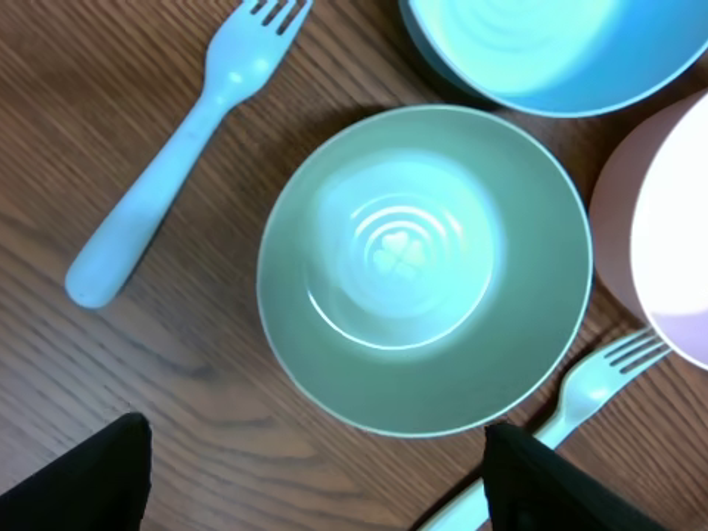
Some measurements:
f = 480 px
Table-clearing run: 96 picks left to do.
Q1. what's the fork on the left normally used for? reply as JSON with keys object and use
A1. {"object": "fork", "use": "picking up and eating food"}

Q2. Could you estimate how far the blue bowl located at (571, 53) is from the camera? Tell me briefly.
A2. Looks like 8.1 inches.

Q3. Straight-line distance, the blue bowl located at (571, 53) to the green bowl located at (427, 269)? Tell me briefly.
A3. Roughly 4.2 inches.

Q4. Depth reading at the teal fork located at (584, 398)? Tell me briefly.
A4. About 9.2 inches from the camera.

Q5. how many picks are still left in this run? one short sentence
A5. There are 96 picks left.

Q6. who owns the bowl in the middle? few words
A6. Can't tell from the photo.

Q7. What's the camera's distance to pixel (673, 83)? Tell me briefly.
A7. Approximately 8.5 inches.

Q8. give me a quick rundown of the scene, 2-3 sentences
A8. Several bowls and two forks in pastel colors are laid out on a brown wood-grain surface. A green bowl sits in the middle, with a blue one and a pinkish one partly out of frame on the right. Two dark gripper fingers show at the bottom edge.

